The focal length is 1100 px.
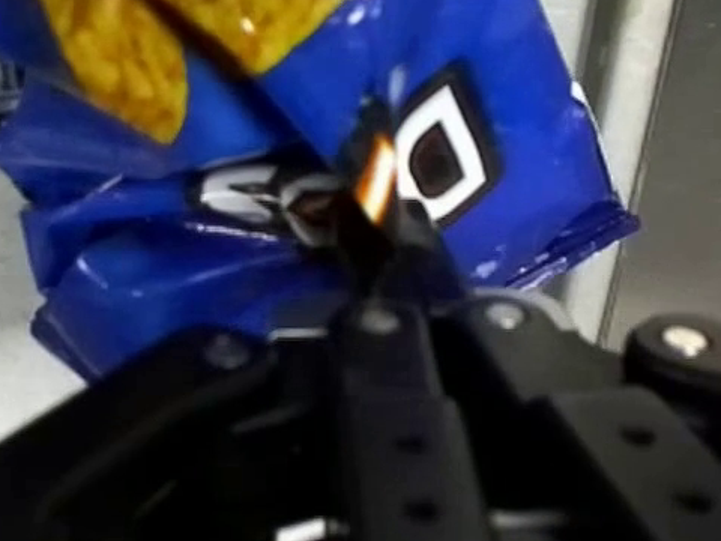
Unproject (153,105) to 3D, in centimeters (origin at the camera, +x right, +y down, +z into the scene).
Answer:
(-2.6, -2.1, 13.6)

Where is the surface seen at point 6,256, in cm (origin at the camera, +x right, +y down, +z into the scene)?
(-7.7, -0.3, 23.2)

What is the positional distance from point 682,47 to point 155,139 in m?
0.307

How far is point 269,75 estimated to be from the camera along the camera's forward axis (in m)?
0.135

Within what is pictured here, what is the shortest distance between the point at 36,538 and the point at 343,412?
3.0 centimetres

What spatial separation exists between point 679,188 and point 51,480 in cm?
37.7

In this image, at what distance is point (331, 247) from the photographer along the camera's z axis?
0.506 feet

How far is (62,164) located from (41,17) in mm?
24

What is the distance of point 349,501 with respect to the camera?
9.2 cm

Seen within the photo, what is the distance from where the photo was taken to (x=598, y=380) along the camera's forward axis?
4.74 inches

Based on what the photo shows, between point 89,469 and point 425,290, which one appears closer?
point 89,469

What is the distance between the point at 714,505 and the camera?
9.4 centimetres

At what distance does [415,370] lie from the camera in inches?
4.39

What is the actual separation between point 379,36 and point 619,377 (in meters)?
0.051

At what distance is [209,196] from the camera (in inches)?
5.95

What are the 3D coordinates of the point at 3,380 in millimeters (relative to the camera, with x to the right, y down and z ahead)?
(-84, 26, 251)

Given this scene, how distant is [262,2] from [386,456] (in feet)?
0.201

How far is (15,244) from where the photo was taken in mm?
231

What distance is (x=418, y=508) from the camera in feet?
0.302
